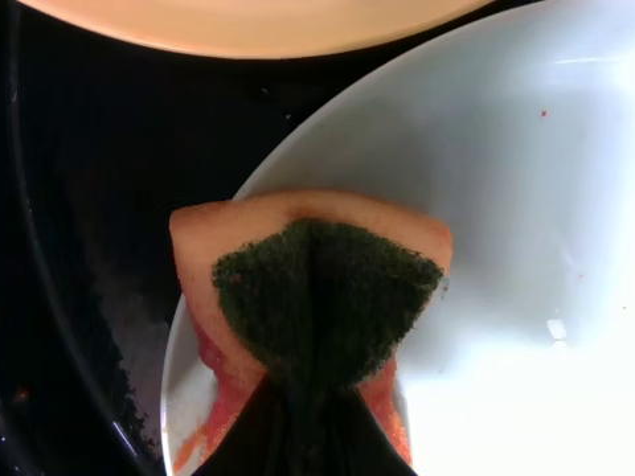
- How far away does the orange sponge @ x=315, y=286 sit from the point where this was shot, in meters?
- 0.09 meters
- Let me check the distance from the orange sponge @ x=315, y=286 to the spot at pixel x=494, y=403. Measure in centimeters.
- 6 centimeters
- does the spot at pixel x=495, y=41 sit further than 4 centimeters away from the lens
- yes
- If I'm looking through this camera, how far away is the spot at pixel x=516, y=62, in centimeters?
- 9 centimeters
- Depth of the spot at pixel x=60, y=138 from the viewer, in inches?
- 4 inches
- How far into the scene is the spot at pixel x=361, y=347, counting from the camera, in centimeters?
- 9 centimeters
